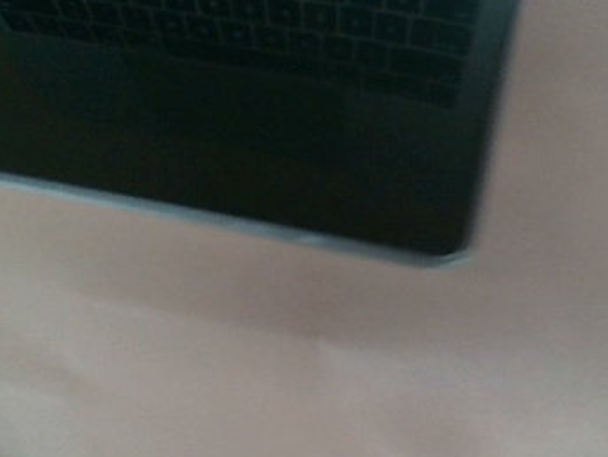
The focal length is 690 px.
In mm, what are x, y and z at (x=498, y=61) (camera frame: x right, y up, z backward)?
(53, 46, -188)

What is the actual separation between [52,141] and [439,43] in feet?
0.344

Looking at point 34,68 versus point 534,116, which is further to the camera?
point 534,116

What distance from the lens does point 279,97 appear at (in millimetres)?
177

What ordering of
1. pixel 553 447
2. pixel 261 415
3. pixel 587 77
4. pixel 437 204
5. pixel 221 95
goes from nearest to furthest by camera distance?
1. pixel 437 204
2. pixel 221 95
3. pixel 587 77
4. pixel 553 447
5. pixel 261 415

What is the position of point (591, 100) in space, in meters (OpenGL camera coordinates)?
(0.133, 0.060, -0.312)

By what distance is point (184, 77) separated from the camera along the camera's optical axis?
0.606 feet

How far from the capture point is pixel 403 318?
16.28 inches

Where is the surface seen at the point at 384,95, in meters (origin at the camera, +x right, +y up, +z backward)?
(0.021, 0.033, -0.176)

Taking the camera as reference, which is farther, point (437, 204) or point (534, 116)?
point (534, 116)

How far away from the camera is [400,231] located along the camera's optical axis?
14.0cm

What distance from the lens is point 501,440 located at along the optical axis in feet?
1.453

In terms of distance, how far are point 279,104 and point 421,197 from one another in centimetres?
4.8

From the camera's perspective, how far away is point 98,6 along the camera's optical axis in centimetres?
21.5

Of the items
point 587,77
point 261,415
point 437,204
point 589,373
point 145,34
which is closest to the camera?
point 437,204

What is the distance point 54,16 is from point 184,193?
91 mm

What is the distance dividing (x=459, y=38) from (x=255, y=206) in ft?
0.295

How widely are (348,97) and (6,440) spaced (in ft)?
1.822

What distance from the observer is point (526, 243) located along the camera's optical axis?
0.361m

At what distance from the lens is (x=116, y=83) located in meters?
0.183

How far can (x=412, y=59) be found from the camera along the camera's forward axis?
0.621 ft

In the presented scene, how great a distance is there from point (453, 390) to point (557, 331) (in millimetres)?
83

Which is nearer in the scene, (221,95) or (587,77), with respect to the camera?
(221,95)
